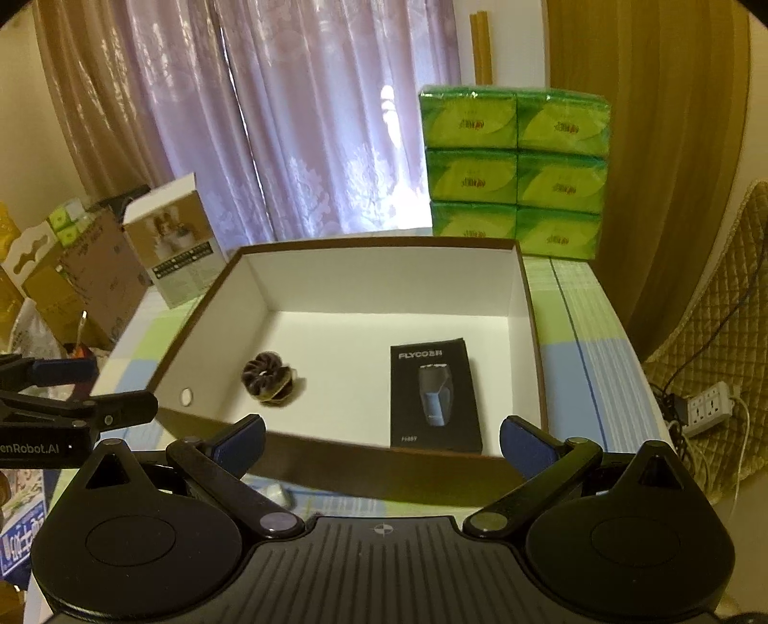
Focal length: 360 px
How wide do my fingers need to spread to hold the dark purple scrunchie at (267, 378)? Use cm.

About 5.9 centimetres, judging by the image.

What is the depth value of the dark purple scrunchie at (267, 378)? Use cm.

It's 38.1 centimetres away.

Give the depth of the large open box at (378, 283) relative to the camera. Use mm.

440 millimetres.

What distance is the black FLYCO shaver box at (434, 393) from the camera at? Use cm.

32.9 centimetres.

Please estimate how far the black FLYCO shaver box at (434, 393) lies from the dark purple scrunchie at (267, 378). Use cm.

18.4 centimetres

